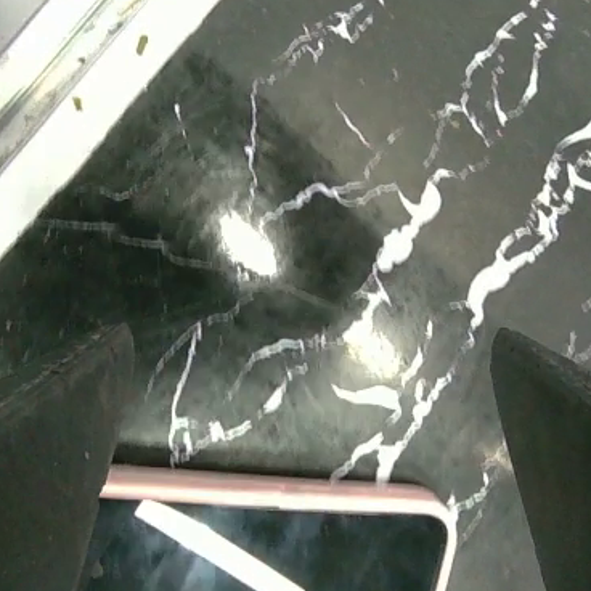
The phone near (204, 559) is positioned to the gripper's left.
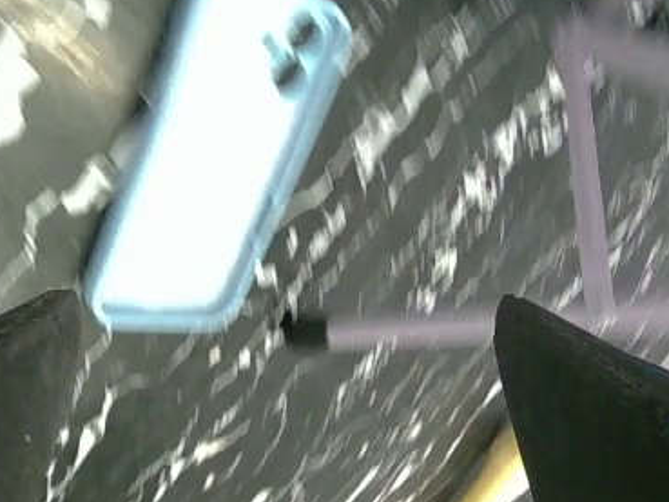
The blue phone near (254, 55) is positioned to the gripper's left.
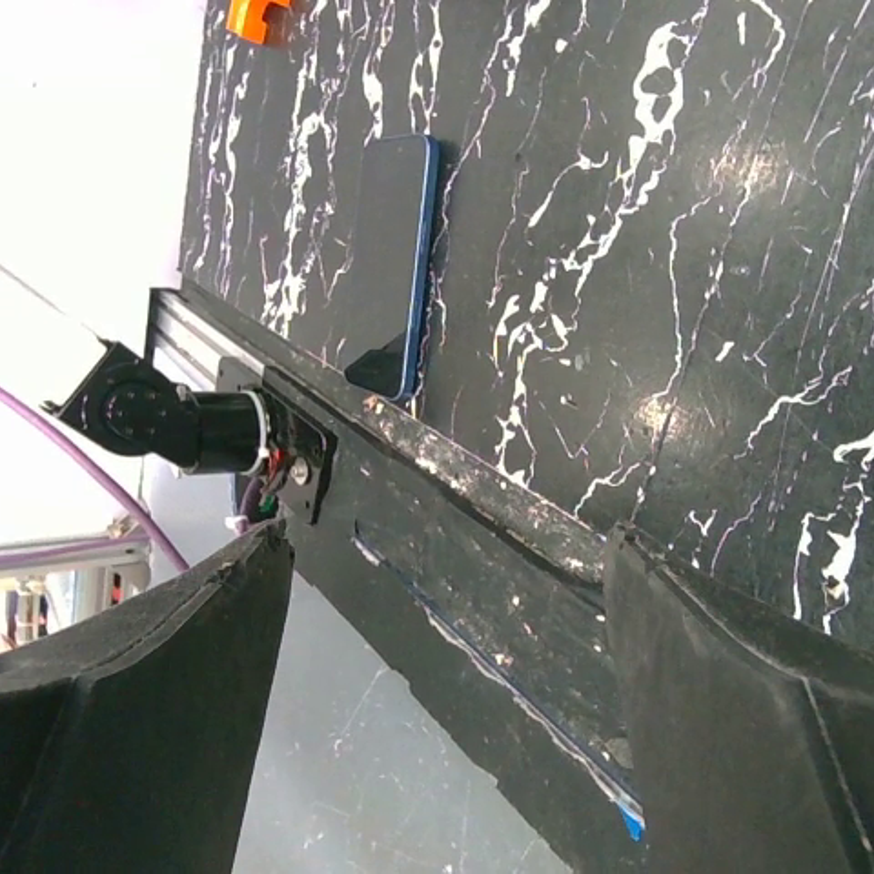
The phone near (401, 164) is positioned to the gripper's left.
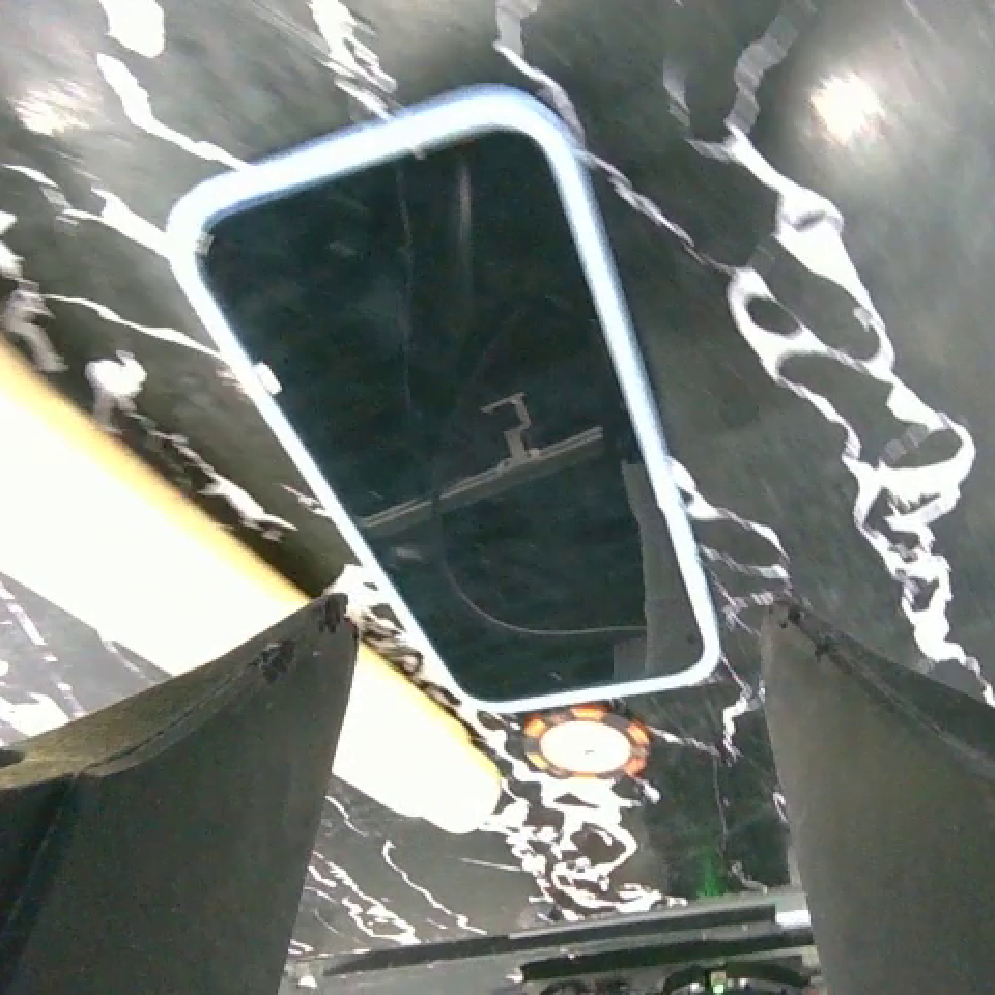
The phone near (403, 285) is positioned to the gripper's left.
